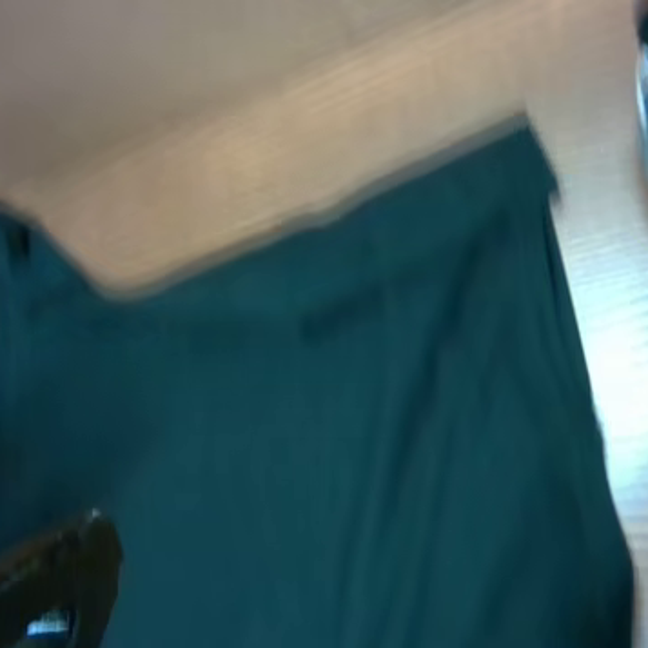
Measure the sideways offset of the black T-shirt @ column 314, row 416 from the jaws. Roughly is fine. Don't use digits.
left by six centimetres
tcp to the black T-shirt along the approach axis, how far
Roughly is fine. Don't use digits.
twenty-eight centimetres
